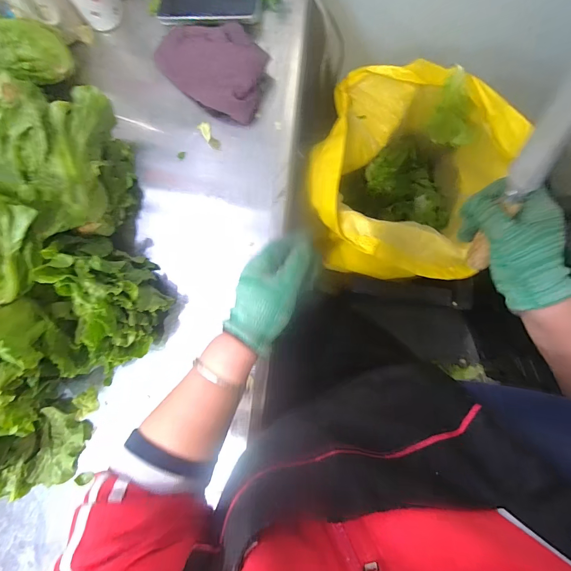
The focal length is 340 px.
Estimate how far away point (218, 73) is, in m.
0.482
